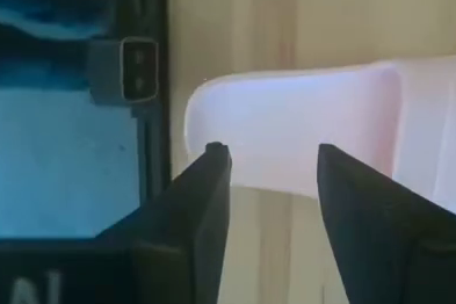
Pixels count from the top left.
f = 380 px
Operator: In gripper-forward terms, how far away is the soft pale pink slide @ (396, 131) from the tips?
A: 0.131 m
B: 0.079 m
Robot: A: 0.131 m
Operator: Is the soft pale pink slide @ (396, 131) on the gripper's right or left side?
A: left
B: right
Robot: B: right
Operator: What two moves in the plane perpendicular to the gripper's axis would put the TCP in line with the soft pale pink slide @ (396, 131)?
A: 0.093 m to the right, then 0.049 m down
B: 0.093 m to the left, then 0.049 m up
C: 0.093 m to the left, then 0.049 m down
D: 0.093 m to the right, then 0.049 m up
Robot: A: 0.093 m to the right, then 0.049 m down
